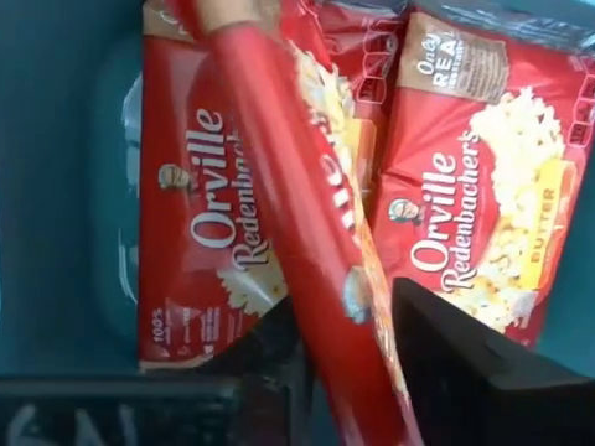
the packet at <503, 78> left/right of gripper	right
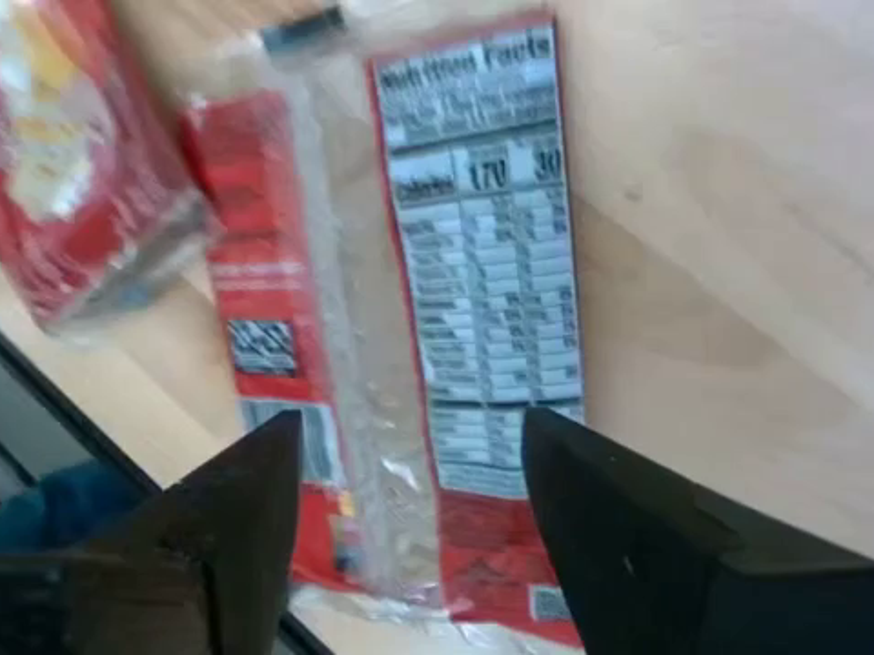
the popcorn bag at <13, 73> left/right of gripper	left
